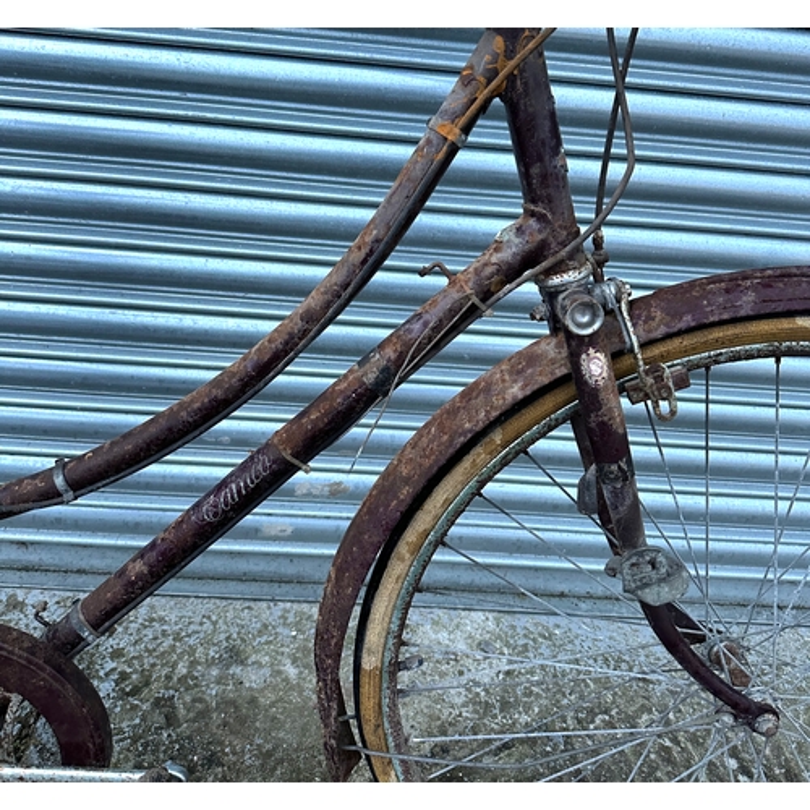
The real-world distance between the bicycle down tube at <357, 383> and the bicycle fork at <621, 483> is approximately 0.23 meters.
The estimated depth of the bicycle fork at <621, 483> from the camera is 0.88 meters.
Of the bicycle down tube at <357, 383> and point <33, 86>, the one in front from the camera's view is the bicycle down tube at <357, 383>.
